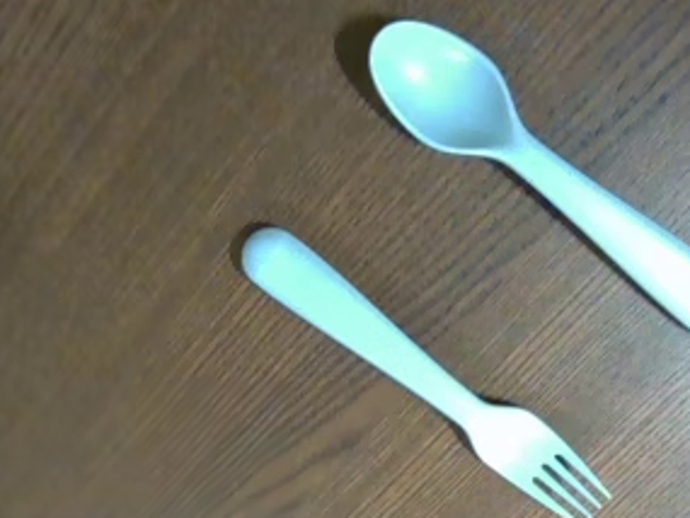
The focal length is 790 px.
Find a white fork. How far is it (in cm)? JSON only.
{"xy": [514, 439], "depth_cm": 29.2}
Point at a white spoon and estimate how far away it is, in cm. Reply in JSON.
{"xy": [439, 81], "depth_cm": 25.7}
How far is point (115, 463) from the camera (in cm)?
31.6
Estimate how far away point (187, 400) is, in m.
0.306
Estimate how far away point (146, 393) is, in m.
0.307
